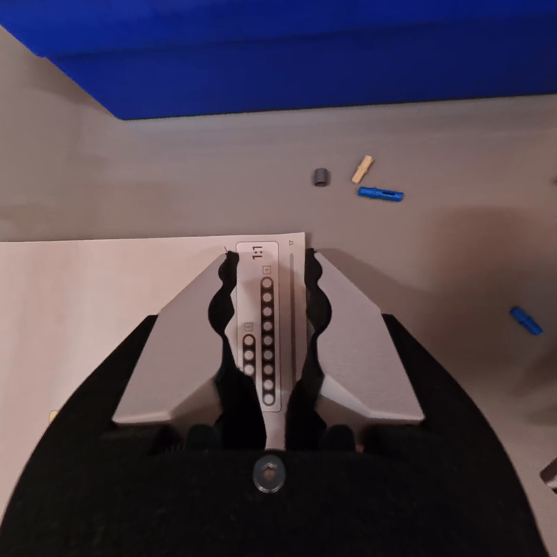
Please report the distance between the lens and pixel column 298, row 269. In m, please. No need to be exact.
Answer:
0.15 m
Is pixel column 299, row 77 nearer than 0.33 m to the camera or not?
Answer:
yes
From the camera, how far is pixel column 162, row 56 (m)? No need to be exact.
Answer:
0.13 m
Give me the depth of pixel column 500, row 343. In m, please. No need to be exact.
Answer:
0.15 m
From this vantage point, how far off is pixel column 230, row 2 (m)? No need to be exact.
Answer:
0.10 m
Which is further off, pixel column 388, row 32 or pixel column 331, row 76?
Answer:
pixel column 331, row 76
What's the length of the vector from pixel column 230, row 2 to pixel column 299, row 77 (m)? No need to be exact.
Answer:
0.05 m
